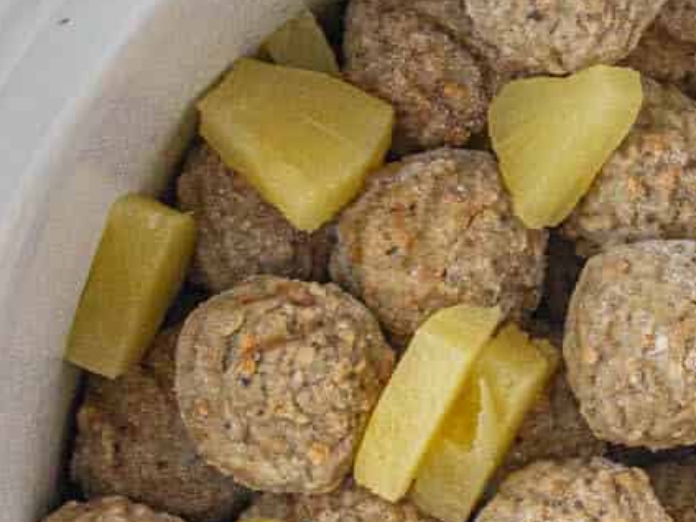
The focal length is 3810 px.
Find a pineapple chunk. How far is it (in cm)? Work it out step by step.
Location: (420, 396)
Endpoints: (369, 489), (473, 300)
Size in the image = √((473 − 369)² + (489 − 300)²) = 216 px
Physical size ≈ 3.3 cm
Distance = focal length × physical size ÷ size in the image = 3810 × 3.3 ÷ 216 = 58.2 cm
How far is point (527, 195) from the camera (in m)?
0.59
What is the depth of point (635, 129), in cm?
59.3
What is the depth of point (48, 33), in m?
0.55
